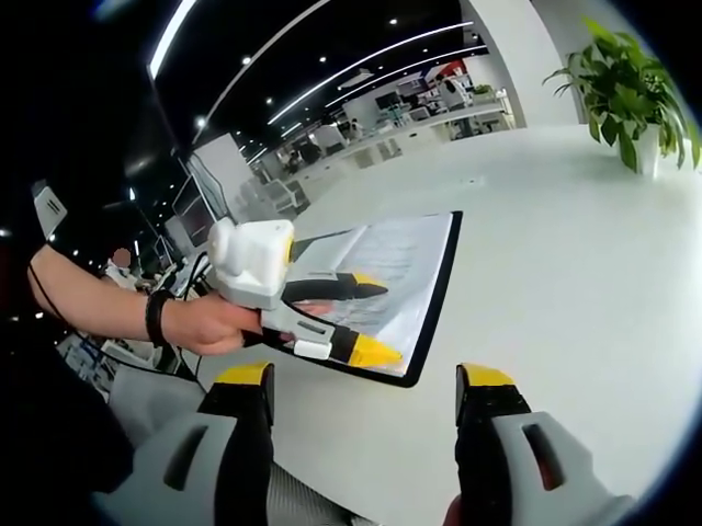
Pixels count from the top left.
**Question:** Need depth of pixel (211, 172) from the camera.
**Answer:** 3.56 metres

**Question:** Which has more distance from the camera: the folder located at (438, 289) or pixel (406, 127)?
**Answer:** pixel (406, 127)

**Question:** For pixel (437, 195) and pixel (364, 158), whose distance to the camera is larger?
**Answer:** pixel (364, 158)

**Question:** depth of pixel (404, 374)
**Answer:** 0.20 metres

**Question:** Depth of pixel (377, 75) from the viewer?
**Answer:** 3.96 metres

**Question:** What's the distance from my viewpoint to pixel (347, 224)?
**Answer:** 0.60 metres

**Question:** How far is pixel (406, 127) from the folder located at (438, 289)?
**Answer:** 2.81 metres

